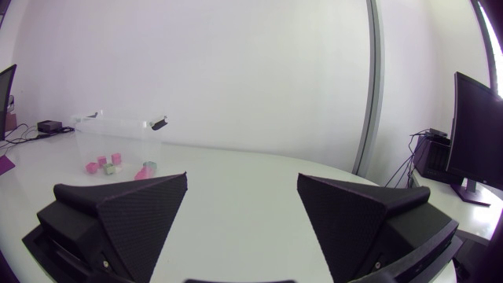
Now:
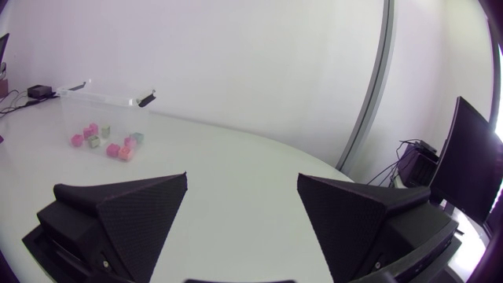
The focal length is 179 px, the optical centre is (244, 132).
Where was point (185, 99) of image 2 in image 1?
[195, 128]
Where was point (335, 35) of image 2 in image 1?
[329, 45]
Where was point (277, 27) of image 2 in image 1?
[273, 48]
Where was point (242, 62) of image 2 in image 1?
[245, 85]
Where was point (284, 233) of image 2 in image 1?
[310, 238]
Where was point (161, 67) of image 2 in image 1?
[169, 99]
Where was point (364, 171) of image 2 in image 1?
[381, 173]
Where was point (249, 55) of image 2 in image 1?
[251, 78]
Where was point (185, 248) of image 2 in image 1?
[208, 261]
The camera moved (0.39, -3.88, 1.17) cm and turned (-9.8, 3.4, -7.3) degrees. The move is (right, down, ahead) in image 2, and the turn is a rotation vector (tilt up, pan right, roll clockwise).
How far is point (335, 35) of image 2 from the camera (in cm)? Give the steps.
Match in image 1: (329, 45)
Lens distortion: too large to triangulate
Estimated depth: about 67.1 cm
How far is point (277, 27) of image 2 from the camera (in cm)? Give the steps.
Match in image 1: (273, 48)
Lens distortion: too large to triangulate
Estimated depth: about 65.6 cm
